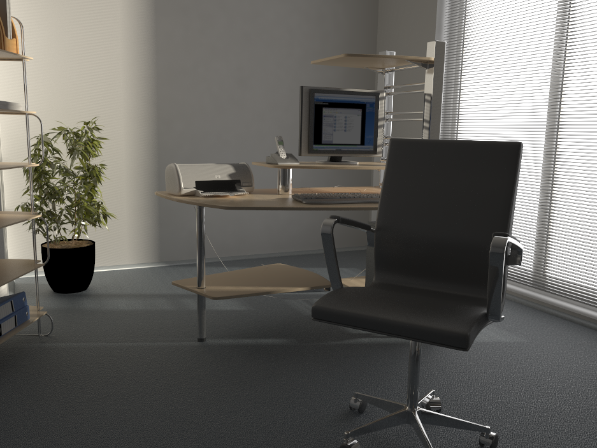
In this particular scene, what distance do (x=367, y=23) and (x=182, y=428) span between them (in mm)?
3971

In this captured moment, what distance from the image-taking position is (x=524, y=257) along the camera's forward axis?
3.72 meters

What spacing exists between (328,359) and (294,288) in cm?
40

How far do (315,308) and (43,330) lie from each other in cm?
189

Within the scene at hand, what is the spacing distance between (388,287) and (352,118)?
52.7 inches

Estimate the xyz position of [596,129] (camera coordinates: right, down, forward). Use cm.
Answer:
(177, -56, 334)

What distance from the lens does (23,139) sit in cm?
392

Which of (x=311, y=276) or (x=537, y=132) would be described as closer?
(x=311, y=276)

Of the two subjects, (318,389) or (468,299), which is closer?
(468,299)

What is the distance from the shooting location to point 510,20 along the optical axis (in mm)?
3736

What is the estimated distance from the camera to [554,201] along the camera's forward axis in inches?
143

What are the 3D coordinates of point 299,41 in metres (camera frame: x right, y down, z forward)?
(0.01, -1.52, 4.70)

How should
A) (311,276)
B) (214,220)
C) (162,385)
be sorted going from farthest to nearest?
1. (214,220)
2. (311,276)
3. (162,385)

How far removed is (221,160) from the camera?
15.0ft

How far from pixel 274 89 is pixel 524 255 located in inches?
91.7

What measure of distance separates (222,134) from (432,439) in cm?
314

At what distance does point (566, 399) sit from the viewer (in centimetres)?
232

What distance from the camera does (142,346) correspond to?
9.17 feet

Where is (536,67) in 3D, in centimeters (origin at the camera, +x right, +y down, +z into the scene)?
(156, -103, 372)

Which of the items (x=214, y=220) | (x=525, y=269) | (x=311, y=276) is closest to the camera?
(x=311, y=276)

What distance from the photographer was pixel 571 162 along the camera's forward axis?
133 inches

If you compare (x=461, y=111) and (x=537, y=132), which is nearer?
(x=537, y=132)

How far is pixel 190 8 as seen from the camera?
4.28 meters
